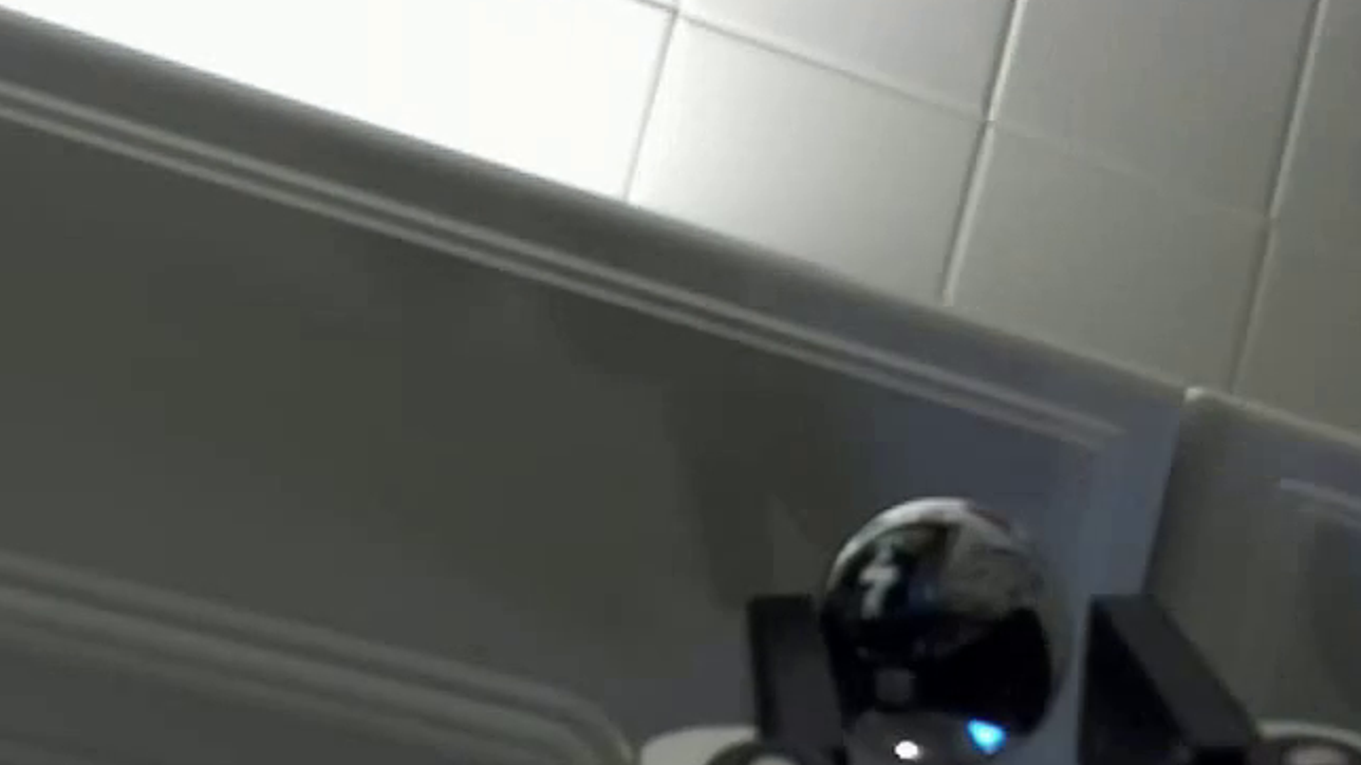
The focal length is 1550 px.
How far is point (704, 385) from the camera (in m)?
0.183
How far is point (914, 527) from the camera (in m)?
0.175
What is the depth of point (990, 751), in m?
0.181
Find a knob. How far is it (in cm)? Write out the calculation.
Position in the image: (939, 605)
Endpoints: (913, 501), (978, 764)
Span in the image = √((978 − 913)² + (764 − 501)²) = 271 px
Real span ≈ 3.2 cm
Depth = focal length × real span ÷ span in the image = 1550 × 3.2 ÷ 271 = 18.3 cm
